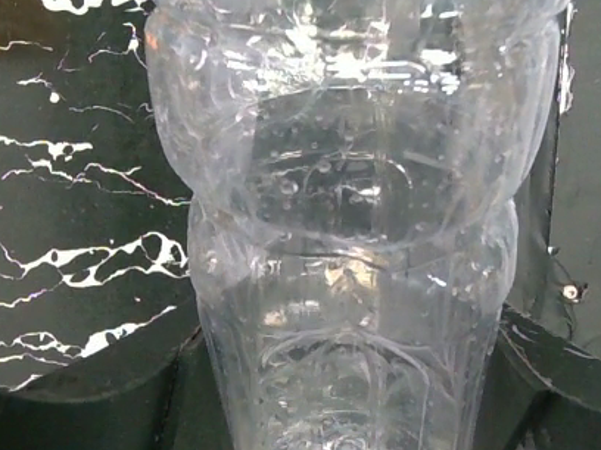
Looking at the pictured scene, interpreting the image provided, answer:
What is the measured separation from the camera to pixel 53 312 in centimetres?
38.1

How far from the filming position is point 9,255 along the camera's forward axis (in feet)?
1.238

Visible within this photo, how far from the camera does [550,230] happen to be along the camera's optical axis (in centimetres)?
33.2

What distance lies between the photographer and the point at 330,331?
0.083m

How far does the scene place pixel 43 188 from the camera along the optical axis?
1.206ft

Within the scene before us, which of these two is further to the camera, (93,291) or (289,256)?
(93,291)

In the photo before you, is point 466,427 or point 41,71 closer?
point 466,427

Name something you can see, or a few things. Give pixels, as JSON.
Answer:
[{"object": "bottle", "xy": [351, 140]}]

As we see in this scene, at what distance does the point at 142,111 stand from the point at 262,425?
0.290 m

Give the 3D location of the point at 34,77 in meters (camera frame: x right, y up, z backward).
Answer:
(-0.157, 0.089, -0.357)

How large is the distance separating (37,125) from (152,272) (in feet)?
0.367

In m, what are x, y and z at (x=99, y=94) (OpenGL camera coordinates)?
(-0.119, 0.078, -0.354)

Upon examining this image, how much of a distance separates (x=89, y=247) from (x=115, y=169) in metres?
0.052

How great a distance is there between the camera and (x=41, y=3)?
34.9cm

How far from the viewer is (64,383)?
7.4cm

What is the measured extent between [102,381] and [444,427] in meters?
0.052

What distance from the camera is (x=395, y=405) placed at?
8.8 cm

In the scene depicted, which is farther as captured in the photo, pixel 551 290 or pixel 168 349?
pixel 551 290
